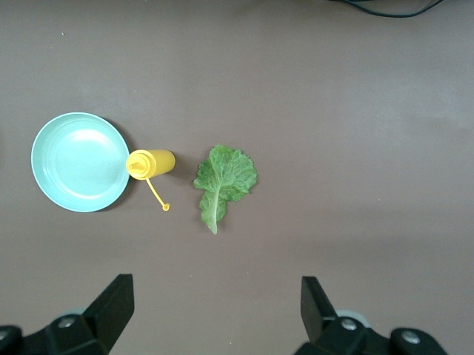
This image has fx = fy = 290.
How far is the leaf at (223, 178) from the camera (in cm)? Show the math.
Real span ~ 14.2 cm
Edge pixels: (200, 208), (244, 153)
Span in the image = sqrt((244 - 200)**2 + (208 - 153)**2) = 70 px
Distance = focal length * real span / span in the image = 290 * 14.2 / 70 = 58.8 cm
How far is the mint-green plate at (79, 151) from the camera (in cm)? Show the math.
Real span ~ 19.8 cm
Edge pixels: (80, 112), (80, 211)
Span in the image = 211 - 112 = 99 px
Distance = focal length * real span / span in the image = 290 * 19.8 / 99 = 58.0 cm
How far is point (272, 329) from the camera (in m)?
0.627
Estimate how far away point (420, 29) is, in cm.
54.8
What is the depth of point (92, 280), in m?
0.620
